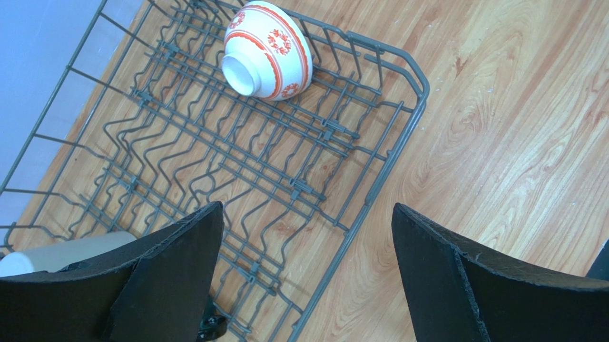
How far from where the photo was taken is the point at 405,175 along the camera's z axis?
0.355 meters

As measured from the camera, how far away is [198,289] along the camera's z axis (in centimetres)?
11.5

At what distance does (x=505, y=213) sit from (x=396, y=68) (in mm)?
188

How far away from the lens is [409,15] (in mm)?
380

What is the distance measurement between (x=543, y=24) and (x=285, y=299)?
0.426 metres

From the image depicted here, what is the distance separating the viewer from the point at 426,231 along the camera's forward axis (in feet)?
0.352

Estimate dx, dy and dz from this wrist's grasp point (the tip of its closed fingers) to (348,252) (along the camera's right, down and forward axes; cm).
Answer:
(4.6, 7.3, 21.1)

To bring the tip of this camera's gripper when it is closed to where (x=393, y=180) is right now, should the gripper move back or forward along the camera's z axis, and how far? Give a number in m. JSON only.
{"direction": "forward", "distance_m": 0.208}

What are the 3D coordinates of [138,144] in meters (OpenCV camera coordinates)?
(-0.262, -0.046, 0.471)

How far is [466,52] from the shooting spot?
355 millimetres

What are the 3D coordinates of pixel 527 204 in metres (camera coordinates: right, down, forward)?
(0.226, 0.032, 0.316)

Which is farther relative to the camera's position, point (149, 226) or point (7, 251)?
point (7, 251)

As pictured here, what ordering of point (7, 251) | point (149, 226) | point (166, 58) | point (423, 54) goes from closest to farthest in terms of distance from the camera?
point (423, 54)
point (149, 226)
point (166, 58)
point (7, 251)

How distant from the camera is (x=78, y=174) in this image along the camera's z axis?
498 millimetres

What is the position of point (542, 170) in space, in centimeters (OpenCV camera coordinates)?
(24.2, -0.3, 31.6)

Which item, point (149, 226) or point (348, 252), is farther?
point (149, 226)

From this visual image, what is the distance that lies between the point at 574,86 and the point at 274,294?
1.310 feet

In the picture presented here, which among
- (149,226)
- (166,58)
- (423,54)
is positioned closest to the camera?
(423,54)

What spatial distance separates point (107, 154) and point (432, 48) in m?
0.497

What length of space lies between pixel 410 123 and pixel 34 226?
0.559 m

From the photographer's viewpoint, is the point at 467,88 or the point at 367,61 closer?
the point at 467,88

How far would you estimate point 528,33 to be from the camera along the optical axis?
33.9cm

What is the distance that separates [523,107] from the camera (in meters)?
0.330

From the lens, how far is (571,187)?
30.7cm

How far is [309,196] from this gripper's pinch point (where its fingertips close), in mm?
234

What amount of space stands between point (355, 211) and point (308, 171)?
0.076 metres

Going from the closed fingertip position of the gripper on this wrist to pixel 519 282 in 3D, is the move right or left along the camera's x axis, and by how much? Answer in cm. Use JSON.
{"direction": "right", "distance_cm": 4.4}
